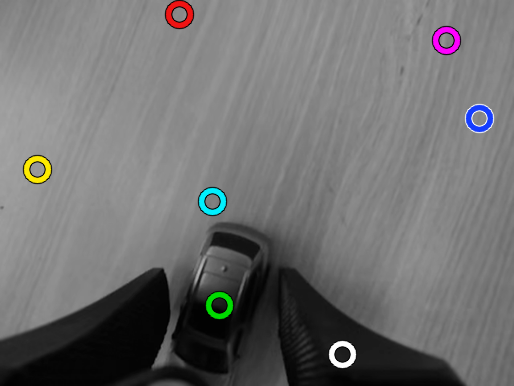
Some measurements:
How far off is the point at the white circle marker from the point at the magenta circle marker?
approx. 128 millimetres
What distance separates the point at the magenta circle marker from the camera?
approx. 125 millimetres
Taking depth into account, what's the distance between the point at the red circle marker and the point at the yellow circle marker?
approx. 93 millimetres
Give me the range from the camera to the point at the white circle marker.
approx. 64 millimetres
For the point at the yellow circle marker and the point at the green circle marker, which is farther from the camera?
the point at the yellow circle marker
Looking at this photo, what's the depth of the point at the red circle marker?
approx. 136 millimetres
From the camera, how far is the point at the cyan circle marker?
approx. 129 millimetres
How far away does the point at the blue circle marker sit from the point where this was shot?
approx. 122 millimetres
